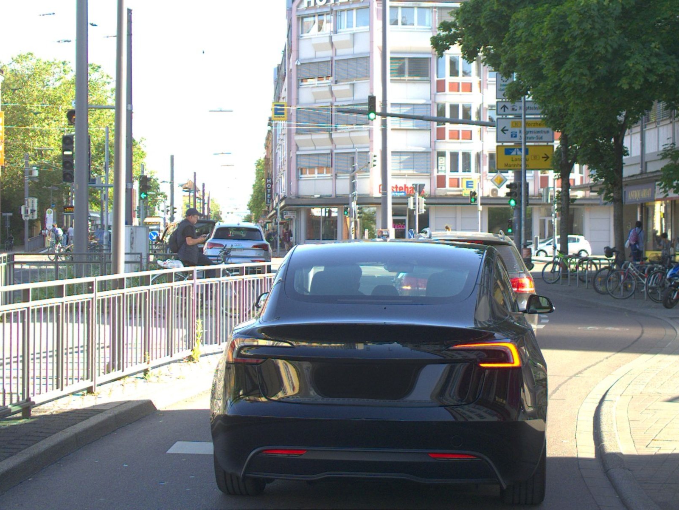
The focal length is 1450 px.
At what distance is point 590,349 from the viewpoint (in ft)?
60.2

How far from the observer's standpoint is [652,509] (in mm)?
7951

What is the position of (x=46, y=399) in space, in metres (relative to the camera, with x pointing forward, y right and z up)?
(10.46, -2.12, -1.03)

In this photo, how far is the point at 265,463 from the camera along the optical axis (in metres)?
7.33

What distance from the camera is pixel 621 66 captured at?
2797 centimetres

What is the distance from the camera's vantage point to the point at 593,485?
351 inches

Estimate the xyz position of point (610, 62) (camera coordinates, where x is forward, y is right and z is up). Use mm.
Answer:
(27998, 5209, 3663)

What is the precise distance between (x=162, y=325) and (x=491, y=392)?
249 inches

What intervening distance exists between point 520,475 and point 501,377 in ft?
1.66

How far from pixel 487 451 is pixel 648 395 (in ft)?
21.4

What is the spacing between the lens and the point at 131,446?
10.0 meters

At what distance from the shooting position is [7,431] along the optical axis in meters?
9.81

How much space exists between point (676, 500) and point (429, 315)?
6.43 feet

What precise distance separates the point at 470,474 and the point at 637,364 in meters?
9.74

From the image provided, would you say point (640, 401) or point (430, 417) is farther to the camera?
point (640, 401)

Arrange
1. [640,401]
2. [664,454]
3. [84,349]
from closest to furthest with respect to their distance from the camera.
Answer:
[664,454] < [84,349] < [640,401]

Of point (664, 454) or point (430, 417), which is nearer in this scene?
point (430, 417)

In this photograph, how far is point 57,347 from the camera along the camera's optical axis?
10.6 m

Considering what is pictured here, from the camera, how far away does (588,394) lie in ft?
44.1

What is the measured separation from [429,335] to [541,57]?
28.0 m

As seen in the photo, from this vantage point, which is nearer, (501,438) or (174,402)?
(501,438)

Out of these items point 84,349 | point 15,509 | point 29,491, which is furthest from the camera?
point 84,349

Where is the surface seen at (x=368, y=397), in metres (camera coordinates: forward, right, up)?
(7.24, 0.15, -0.70)
